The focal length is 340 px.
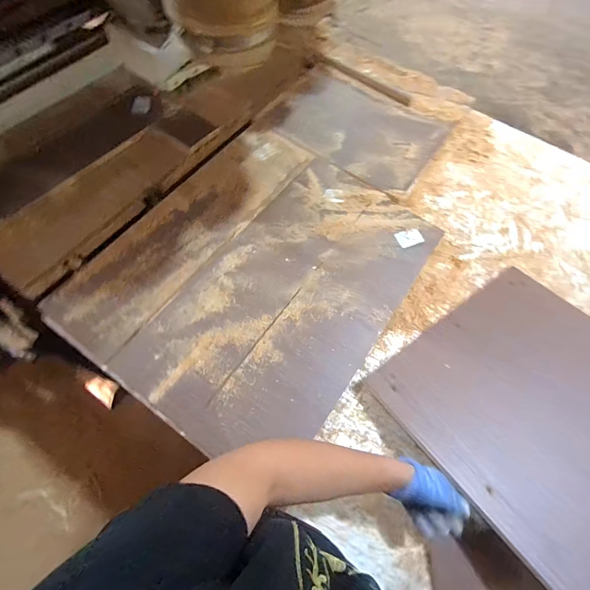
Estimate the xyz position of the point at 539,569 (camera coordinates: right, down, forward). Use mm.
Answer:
(360, 404, 502)

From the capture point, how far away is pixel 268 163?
0.902m

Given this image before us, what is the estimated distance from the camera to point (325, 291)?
2.432ft

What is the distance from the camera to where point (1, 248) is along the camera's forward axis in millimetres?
854

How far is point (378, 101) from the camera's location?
102.9 cm

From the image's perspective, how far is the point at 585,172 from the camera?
97.7cm

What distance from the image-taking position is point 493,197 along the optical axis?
2.984 ft

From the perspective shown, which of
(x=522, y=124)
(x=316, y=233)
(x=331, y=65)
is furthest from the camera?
(x=522, y=124)

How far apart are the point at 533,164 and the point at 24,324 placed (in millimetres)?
1467

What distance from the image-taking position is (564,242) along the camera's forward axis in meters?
0.866

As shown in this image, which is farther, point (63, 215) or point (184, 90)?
point (63, 215)

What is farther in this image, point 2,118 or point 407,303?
point 2,118

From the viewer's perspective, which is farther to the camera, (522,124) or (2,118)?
(522,124)

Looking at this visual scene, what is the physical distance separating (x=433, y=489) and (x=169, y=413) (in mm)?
460

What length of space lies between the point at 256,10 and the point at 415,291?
584 mm

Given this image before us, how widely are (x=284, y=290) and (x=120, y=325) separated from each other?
0.342m

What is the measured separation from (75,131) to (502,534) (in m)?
1.551

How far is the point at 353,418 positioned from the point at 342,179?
0.583 m

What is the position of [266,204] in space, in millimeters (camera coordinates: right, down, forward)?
(-71, -223, 843)

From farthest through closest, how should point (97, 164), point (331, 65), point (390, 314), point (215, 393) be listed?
point (331, 65) > point (97, 164) > point (390, 314) > point (215, 393)

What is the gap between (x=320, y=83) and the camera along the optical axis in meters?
1.073

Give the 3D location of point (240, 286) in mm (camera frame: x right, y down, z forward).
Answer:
(-116, -17, 733)

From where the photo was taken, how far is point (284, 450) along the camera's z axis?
1.286 ft
